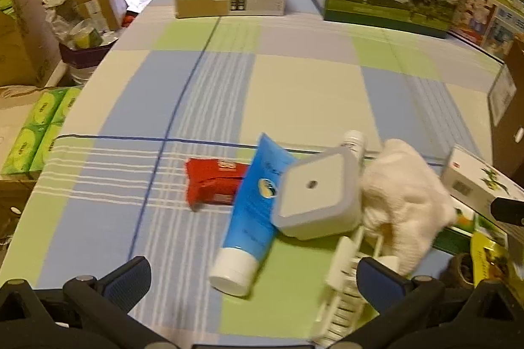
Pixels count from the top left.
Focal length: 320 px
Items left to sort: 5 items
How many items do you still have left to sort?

5 items

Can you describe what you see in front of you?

I see a table with a checkered cover, holding a blue tube with a white cap, a red packet, a pale square container, a crumpled white cloth and other small items, with my gripper at the bottom of the view.

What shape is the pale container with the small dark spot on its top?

Square with rounded corners

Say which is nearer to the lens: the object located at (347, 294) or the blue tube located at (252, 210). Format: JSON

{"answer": "object located at (347, 294)"}

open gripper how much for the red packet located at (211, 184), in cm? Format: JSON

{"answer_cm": 4.2}

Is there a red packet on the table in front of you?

Yes, there is a red packet on the table.

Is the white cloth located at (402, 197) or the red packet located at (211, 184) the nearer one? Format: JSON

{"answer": "white cloth"}

